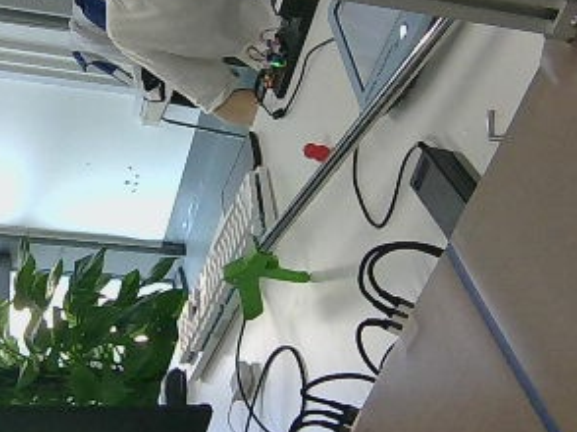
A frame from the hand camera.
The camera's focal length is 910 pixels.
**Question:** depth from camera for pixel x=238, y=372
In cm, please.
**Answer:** 141.1 cm.

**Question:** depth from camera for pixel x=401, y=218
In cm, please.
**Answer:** 100.0 cm.

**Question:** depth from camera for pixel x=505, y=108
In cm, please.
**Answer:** 84.7 cm.

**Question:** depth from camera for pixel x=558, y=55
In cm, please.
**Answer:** 66.2 cm.

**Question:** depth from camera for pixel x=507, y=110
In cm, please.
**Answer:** 84.4 cm.

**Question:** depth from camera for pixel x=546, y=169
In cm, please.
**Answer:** 66.6 cm.

